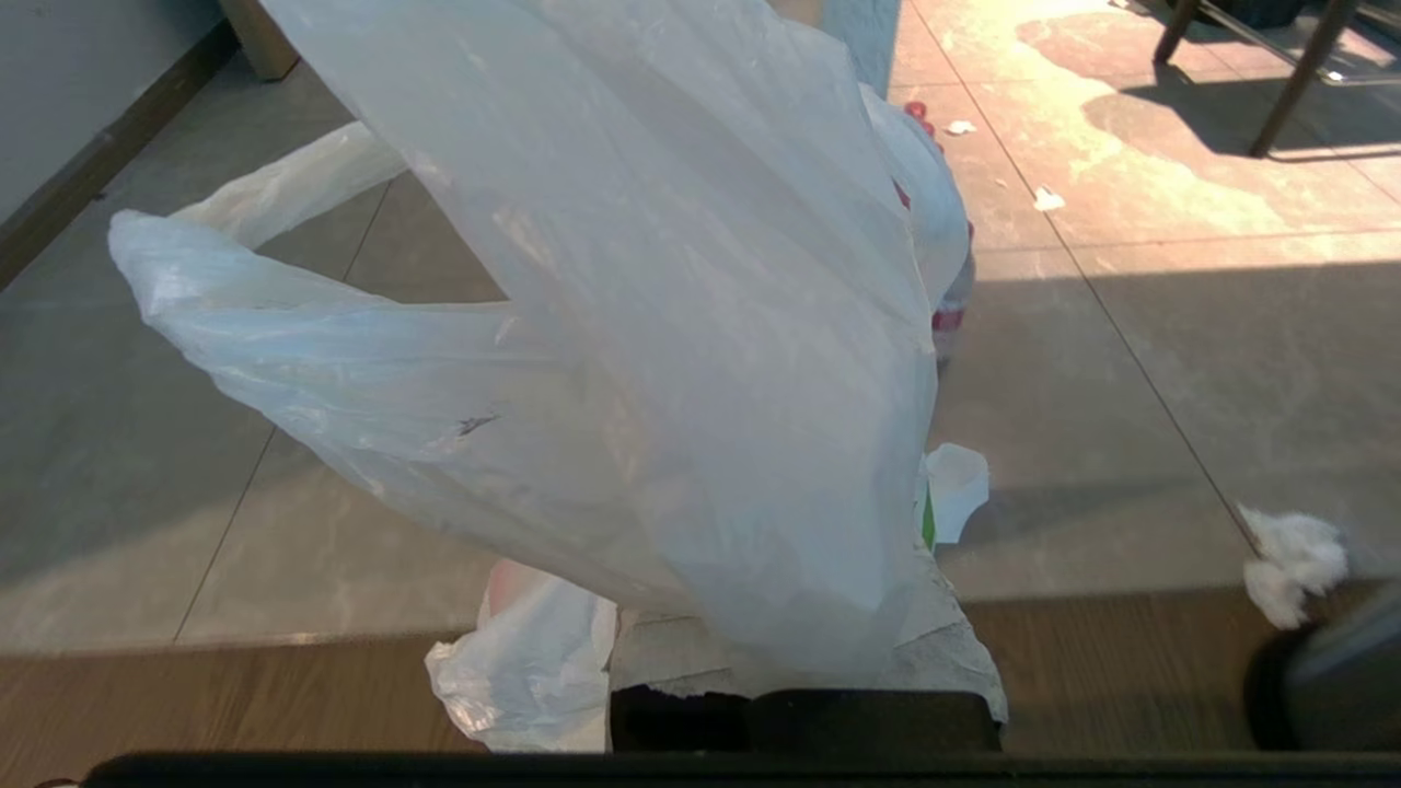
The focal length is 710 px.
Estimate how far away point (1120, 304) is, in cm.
109.0
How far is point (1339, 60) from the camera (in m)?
1.610
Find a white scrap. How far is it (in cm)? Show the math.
Position in the image: (1300, 567)
Edges: (1291, 512), (1299, 625)
Apparent size = sqrt((1299 - 1291)^2 + (625 - 512)^2) = 113 px
True size: about 13.0 cm
Depth = focal length * true size / apparent size = 710 * 13.0 / 113 = 81.7 cm
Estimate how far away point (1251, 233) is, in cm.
119.8
